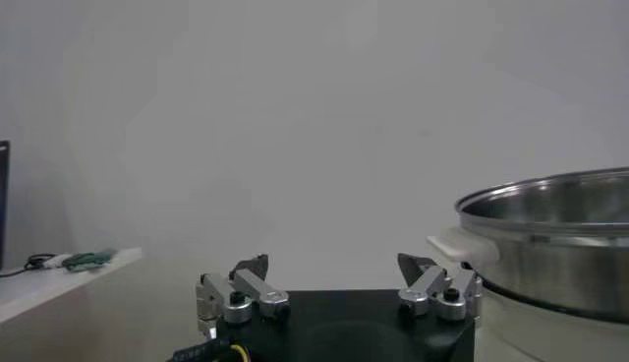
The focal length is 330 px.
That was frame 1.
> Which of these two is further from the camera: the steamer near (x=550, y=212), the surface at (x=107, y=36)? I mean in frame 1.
the surface at (x=107, y=36)
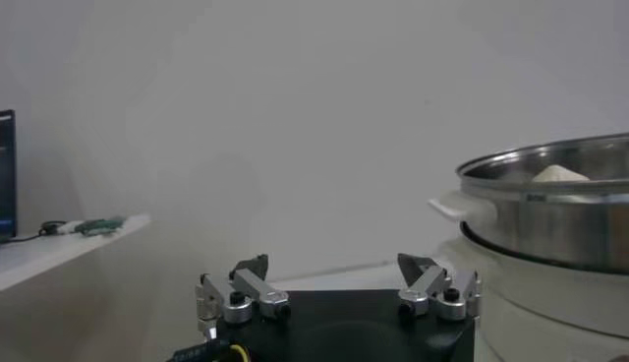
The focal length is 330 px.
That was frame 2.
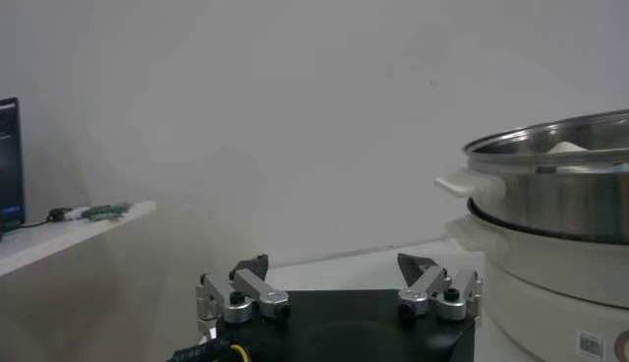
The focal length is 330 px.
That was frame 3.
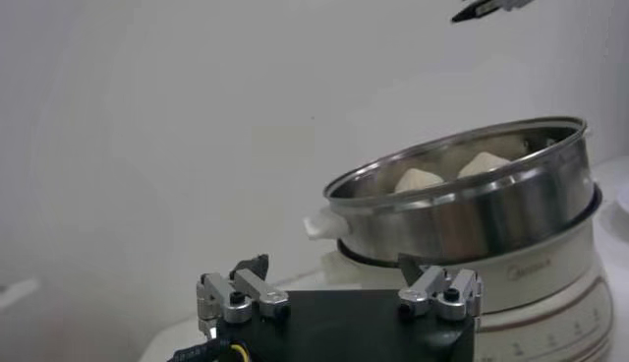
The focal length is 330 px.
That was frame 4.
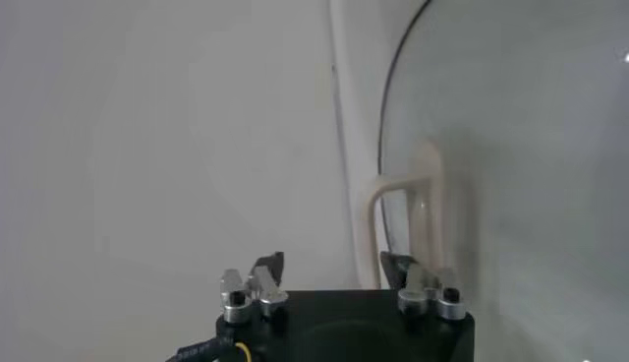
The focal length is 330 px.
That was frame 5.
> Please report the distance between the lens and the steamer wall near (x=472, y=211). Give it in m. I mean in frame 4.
0.271 m
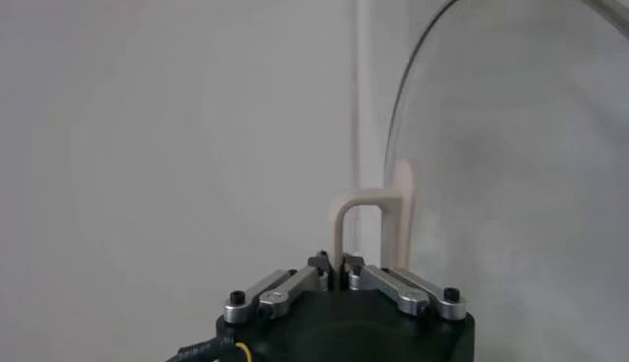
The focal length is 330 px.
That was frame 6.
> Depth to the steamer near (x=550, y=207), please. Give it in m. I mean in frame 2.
0.267 m
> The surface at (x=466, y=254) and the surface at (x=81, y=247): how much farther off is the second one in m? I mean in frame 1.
0.424 m
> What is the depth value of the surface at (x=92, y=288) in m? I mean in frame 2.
0.777 m
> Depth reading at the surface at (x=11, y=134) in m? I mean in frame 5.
0.414 m
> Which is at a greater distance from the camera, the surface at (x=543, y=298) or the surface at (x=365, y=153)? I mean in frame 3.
the surface at (x=365, y=153)
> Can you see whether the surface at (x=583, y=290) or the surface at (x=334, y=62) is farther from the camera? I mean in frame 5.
the surface at (x=334, y=62)
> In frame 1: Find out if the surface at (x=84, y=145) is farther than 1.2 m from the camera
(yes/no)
no
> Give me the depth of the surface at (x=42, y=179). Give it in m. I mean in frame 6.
0.455 m
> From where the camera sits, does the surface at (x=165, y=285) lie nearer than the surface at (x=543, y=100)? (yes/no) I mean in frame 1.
no
